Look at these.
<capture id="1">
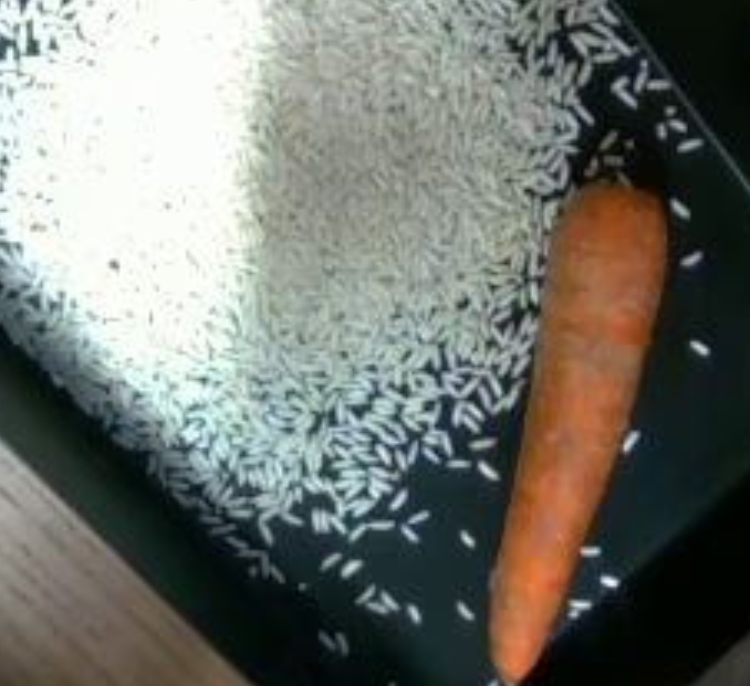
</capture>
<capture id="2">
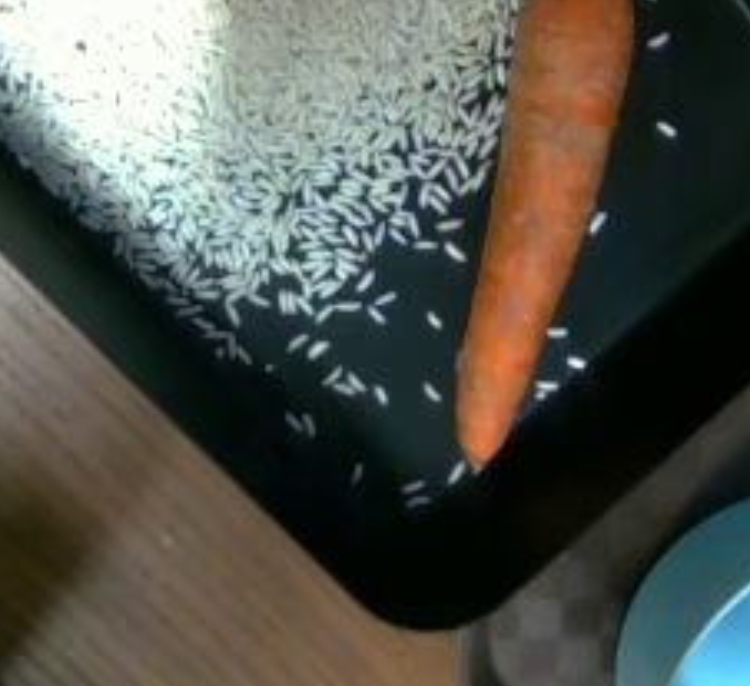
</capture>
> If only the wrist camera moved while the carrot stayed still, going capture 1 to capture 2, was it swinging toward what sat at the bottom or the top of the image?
The bottom.
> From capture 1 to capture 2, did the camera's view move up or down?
Down.
